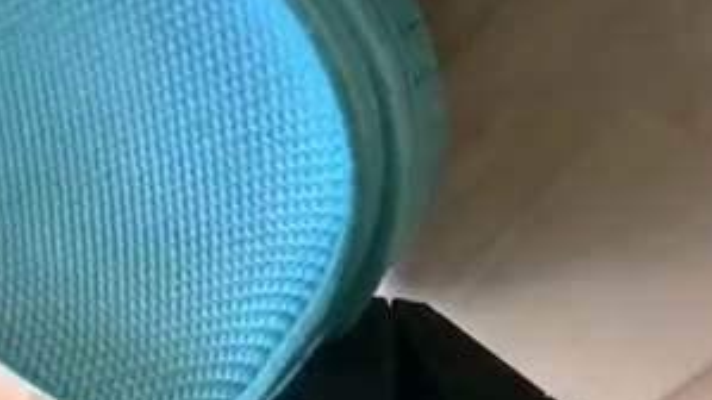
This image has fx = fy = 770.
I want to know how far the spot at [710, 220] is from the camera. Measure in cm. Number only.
10.6
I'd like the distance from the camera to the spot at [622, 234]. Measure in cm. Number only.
11.1
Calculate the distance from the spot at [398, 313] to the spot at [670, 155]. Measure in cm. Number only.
4.2
